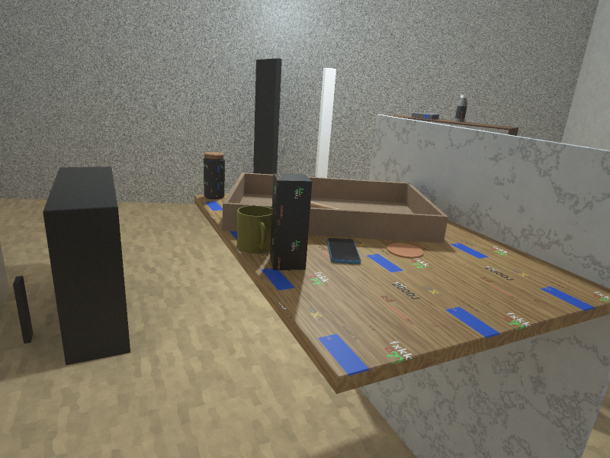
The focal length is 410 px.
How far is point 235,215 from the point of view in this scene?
109.1cm

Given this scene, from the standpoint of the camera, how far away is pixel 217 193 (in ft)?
4.514

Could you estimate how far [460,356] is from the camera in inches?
26.96

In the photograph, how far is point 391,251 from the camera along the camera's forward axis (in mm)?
1031

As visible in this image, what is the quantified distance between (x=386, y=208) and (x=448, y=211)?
0.201 meters

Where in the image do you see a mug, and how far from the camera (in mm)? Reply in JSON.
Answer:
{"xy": [254, 229], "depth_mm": 953}

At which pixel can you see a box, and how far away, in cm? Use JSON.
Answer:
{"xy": [290, 221], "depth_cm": 86.1}

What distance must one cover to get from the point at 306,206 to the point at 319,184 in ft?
2.034

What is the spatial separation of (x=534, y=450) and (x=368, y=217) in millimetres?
780

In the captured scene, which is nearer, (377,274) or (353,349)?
(353,349)

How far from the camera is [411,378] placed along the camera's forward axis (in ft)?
5.187

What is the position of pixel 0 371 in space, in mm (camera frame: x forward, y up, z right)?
(1887, -650, -1392)

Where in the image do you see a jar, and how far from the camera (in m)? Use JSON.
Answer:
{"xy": [213, 175], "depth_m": 1.351}

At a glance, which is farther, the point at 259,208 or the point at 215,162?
the point at 215,162

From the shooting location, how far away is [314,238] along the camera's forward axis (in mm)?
1094

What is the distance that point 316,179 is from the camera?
145.8 centimetres

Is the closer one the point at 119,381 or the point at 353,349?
the point at 353,349

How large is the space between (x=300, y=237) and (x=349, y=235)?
0.892ft

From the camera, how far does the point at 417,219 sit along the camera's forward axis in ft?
3.623

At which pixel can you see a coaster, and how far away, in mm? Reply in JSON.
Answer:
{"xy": [405, 250], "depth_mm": 1043}

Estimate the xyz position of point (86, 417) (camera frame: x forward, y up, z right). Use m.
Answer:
(1.672, -0.761, -0.884)
